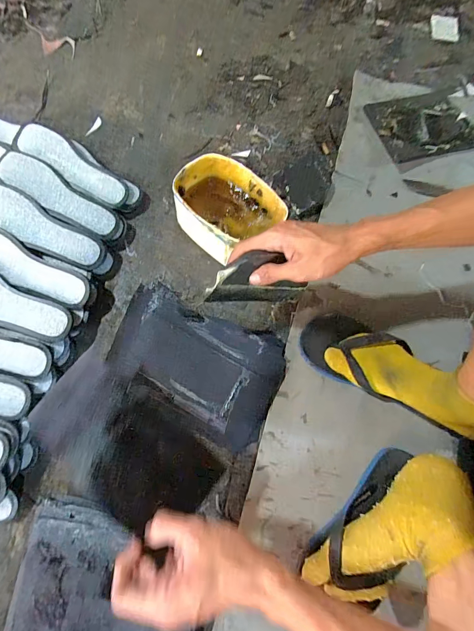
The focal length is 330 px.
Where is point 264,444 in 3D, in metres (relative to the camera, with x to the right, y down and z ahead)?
(0.036, 0.203, 0.537)

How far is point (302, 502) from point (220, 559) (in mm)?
263

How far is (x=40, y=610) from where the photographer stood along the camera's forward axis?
17.39 inches

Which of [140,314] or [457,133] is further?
[457,133]

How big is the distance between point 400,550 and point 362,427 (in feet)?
0.549

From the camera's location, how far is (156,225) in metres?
0.653

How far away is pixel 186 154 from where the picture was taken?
0.713 meters

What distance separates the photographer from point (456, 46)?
86.4 centimetres

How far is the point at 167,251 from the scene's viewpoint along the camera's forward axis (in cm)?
63.9

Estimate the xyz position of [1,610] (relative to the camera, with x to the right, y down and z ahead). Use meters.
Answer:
(-0.353, 0.437, 0.467)

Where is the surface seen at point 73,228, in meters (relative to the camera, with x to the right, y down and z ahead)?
(-0.297, -0.156, 0.564)

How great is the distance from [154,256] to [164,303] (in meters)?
0.112

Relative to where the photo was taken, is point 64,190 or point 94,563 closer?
point 94,563

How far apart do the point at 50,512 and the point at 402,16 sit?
1318mm

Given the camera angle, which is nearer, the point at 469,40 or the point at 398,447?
the point at 398,447

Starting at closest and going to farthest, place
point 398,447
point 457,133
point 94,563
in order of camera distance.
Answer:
point 94,563 → point 398,447 → point 457,133

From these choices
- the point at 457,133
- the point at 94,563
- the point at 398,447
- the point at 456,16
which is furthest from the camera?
the point at 456,16

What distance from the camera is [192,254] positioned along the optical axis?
2.103 ft

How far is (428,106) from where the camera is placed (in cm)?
73.7

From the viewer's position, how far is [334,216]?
0.667 m

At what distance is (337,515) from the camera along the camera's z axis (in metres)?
0.514

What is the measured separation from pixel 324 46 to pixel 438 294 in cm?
64.7

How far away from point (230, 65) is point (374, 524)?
37.35 inches
